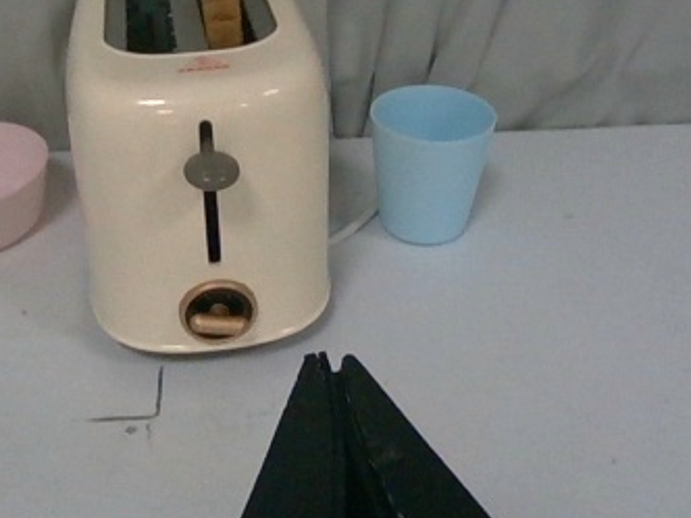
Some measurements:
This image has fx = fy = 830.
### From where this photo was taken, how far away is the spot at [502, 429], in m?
Roughly 0.433 metres.

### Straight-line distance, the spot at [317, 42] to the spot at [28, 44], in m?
Roughly 0.201 metres.

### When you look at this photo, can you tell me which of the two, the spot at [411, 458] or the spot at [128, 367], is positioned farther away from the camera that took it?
The spot at [128, 367].

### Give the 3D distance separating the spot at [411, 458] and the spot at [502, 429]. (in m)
Roughly 0.364 metres.

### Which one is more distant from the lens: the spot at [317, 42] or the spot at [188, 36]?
The spot at [317, 42].

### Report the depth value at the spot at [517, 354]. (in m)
Roughly 0.478 metres.

